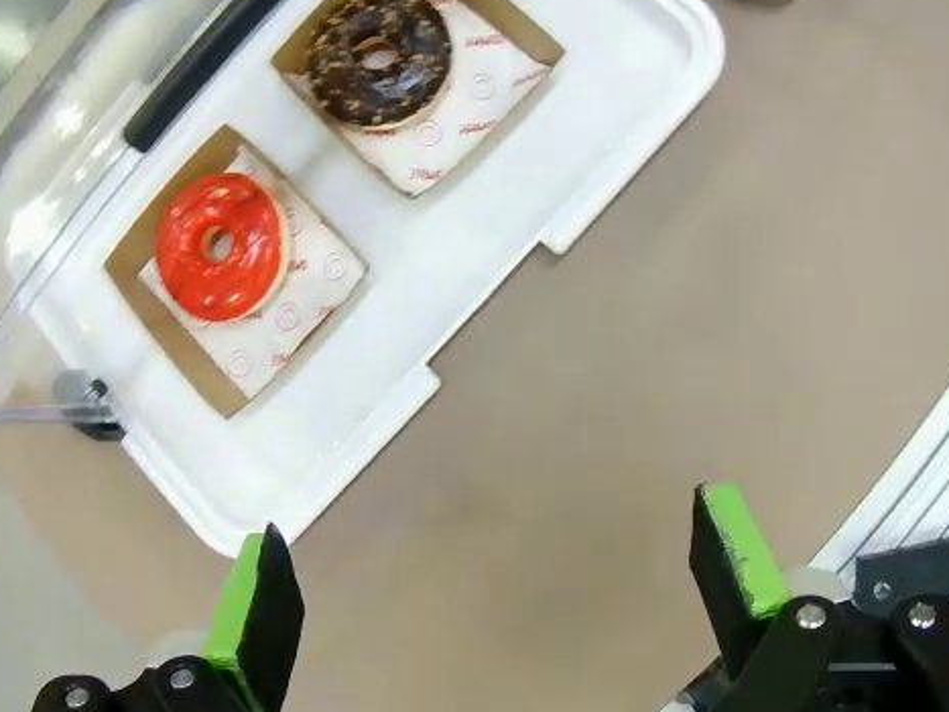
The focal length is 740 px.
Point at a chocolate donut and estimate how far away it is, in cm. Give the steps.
Position in the image: (381, 49)
Endpoints: (307, 61), (450, 61)
Size in the image = 450 - 307 = 143 px
Real size ≈ 8.9 cm
Distance = focal length * real size / size in the image = 740 * 8.9 / 143 = 46.1 cm
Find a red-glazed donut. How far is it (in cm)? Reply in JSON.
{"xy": [228, 204], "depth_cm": 44.2}
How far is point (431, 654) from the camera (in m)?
0.432
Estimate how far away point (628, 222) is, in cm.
43.1
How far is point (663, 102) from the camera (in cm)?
41.4
